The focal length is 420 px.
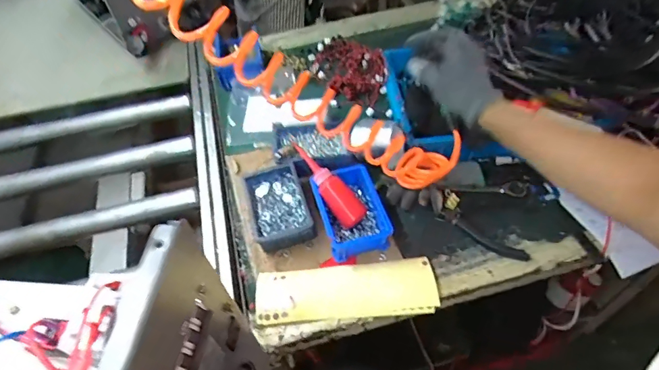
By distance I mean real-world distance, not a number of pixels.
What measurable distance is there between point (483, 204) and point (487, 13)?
58.3cm

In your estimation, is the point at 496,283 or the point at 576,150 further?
the point at 496,283

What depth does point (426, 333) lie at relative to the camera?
936 mm

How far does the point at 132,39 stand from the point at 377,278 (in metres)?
0.81

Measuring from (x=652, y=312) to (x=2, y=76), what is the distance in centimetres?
192.1

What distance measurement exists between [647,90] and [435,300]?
0.55 m

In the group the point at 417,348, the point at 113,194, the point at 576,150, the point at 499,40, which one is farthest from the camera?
the point at 113,194

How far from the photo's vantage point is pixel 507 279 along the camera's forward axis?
2.148ft

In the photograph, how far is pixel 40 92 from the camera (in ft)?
3.61

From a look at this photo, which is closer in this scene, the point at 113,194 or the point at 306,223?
the point at 306,223

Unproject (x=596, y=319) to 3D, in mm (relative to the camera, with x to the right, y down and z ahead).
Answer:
(682, 344, 1067)

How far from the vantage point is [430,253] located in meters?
0.68

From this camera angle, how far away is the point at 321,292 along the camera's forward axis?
2.056 feet

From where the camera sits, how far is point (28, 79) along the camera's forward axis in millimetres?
1081

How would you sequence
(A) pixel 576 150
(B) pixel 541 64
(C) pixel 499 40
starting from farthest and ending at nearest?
(C) pixel 499 40
(B) pixel 541 64
(A) pixel 576 150

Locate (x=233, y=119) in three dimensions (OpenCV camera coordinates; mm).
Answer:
(-205, -140, 891)

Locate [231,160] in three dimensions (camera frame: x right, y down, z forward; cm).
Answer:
(-19.1, -4.8, 81.0)

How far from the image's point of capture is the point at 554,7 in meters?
1.00

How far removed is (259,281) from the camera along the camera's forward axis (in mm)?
653

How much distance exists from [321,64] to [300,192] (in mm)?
386

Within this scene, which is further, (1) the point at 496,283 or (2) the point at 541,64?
(2) the point at 541,64

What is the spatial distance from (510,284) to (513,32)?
0.55m

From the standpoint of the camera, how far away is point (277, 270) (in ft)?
2.19
